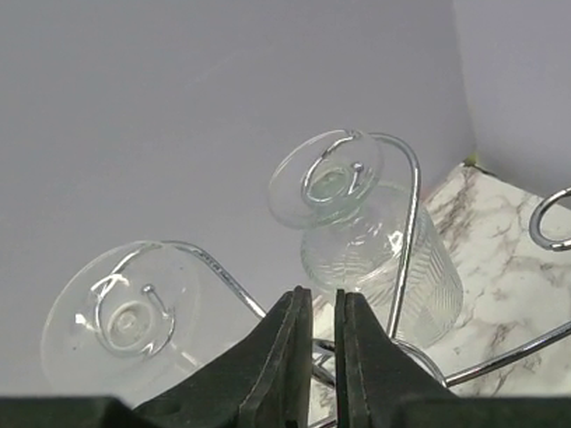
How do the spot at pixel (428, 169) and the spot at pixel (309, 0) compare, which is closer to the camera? the spot at pixel (309, 0)
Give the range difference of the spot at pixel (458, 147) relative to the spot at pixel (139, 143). 24.8cm
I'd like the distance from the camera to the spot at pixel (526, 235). 59.9cm
